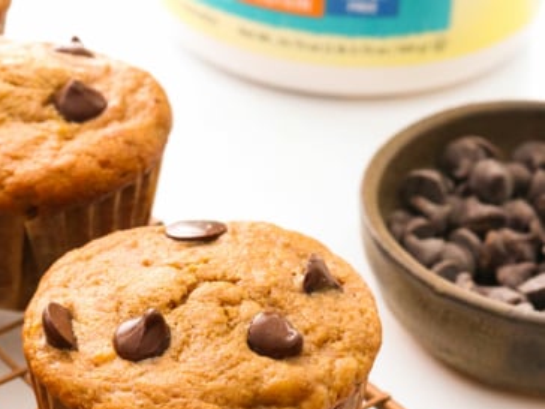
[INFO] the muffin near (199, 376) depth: 41.8 cm
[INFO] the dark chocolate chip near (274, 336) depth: 42.3 cm
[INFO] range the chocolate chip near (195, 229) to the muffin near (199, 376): 4.8 cm
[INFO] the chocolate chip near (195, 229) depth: 45.4 cm
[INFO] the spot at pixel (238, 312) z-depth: 43.4 cm
